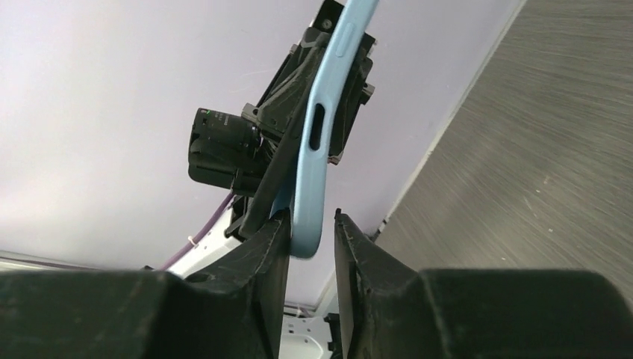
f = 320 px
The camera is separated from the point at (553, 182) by 41 cm.
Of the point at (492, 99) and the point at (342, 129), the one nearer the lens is the point at (342, 129).
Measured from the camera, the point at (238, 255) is 9 cm away.
